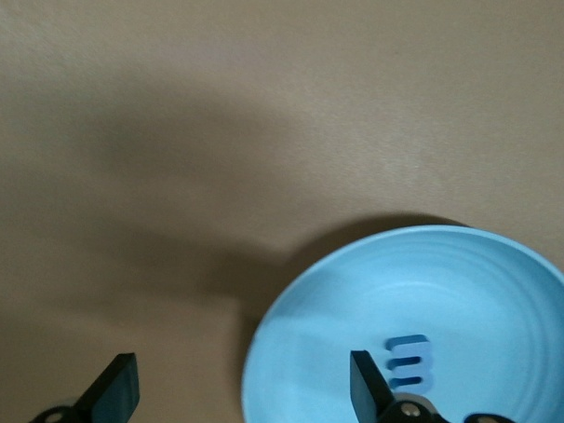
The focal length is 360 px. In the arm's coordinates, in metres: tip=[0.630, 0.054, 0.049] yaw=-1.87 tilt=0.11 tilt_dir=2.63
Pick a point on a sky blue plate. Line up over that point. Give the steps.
Sky blue plate: pixel (469, 289)
Going straight down, the gripper lands at: (251, 305)
Offset right in the image ≈ 0.126 m
Offset up in the image ≈ 0.011 m
Image right, in the arm's axes = (cos(yaw), sin(yaw)) = (cos(-1.87), sin(-1.87)) = (-0.295, -0.956)
Image up, in the arm's axes = (-sin(yaw), cos(yaw)) = (0.956, -0.295)
Move = offset right × image right + offset up × image up = 0.126 × (-0.295, -0.956) + 0.011 × (0.956, -0.295) = (-0.027, -0.124) m
New position = tip + move = (0.630, 0.054) + (-0.027, -0.124) = (0.603, -0.070) m
Distance to move = √((-0.027)² + (-0.124)²) = 0.127 m
Already lined up (within 0.02 m)? 0.127 ≥ 0.02, so no
